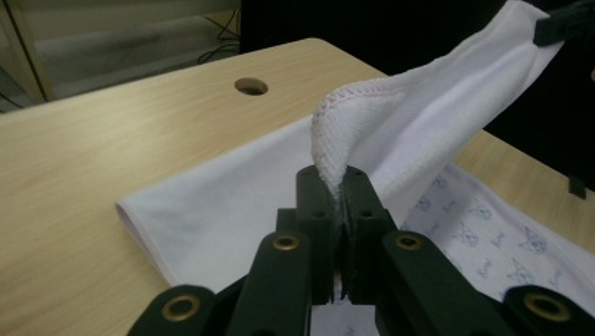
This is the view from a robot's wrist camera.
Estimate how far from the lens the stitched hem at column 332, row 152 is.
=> It's roughly 10.9 cm from the lens.
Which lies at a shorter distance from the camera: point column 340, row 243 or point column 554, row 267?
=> The closer one is point column 340, row 243.
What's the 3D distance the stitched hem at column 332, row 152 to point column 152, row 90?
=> Somewhere around 38.3 cm.
